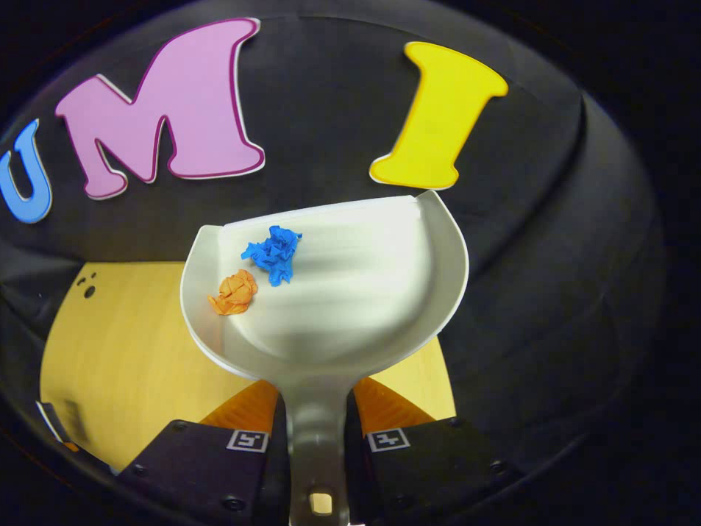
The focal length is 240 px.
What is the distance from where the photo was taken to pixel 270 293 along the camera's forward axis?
0.160 metres

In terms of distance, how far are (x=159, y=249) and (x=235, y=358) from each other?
0.399 metres

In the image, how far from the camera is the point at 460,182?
337 mm

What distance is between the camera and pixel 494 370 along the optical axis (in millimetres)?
546

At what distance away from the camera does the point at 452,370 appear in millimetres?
661

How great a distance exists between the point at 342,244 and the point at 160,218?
33.1cm

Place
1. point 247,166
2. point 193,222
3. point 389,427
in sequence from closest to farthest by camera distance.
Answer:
point 389,427, point 247,166, point 193,222

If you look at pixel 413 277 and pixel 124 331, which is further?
pixel 124 331

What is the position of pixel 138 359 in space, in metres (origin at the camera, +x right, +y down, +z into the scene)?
(-0.395, 0.212, 0.272)

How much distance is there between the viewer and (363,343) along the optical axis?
13.5 centimetres

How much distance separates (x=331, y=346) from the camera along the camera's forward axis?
13.6 centimetres

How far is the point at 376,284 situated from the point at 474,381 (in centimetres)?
71.6

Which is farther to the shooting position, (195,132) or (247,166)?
(247,166)

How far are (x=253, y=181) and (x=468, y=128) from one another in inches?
12.23

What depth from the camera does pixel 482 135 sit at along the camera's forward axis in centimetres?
25.2

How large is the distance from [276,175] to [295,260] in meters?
0.181

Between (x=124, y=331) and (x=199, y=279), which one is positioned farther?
(x=124, y=331)

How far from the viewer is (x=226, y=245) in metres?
0.180

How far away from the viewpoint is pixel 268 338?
142mm

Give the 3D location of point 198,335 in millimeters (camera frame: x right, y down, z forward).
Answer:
(-86, 48, 109)

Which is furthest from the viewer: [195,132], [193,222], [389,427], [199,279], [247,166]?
[193,222]

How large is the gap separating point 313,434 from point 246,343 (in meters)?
0.089

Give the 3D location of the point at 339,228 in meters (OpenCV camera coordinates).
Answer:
(-0.008, -0.029, 0.171)
